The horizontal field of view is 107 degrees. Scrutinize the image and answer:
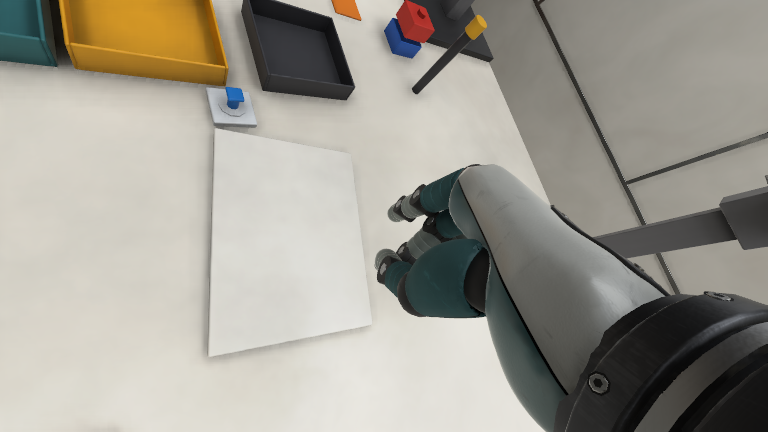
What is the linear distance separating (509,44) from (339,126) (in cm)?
232.9

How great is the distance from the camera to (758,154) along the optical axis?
134.9 cm

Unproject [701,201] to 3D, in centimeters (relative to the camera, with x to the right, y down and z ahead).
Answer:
(166.5, -7.6, 151.2)

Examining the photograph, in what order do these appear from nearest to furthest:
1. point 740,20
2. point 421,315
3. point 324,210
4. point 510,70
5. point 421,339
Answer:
point 421,315 < point 324,210 < point 421,339 < point 740,20 < point 510,70

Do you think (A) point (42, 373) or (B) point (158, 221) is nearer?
(A) point (42, 373)

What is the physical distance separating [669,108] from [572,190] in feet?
2.077

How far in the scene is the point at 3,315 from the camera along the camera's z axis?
0.191 meters

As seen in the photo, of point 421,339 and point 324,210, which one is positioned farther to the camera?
point 421,339

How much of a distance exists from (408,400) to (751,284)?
2096mm

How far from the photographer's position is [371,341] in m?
0.327

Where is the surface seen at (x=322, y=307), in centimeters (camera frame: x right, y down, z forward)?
(-6.4, 9.5, 30.0)

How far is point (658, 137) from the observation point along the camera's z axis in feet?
5.261

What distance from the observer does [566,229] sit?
3.45 inches

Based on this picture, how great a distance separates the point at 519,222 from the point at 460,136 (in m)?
0.509

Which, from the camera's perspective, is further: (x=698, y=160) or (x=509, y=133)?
(x=698, y=160)

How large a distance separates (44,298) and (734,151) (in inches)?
91.16

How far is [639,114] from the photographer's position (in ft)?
5.417

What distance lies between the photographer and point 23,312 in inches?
7.71

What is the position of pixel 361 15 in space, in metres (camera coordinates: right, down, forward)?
(-0.040, -0.357, 0.514)

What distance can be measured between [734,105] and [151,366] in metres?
2.286

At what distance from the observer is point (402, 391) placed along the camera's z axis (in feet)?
1.076

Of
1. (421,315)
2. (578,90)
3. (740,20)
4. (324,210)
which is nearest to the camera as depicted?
(421,315)

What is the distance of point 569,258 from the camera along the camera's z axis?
7.4 centimetres
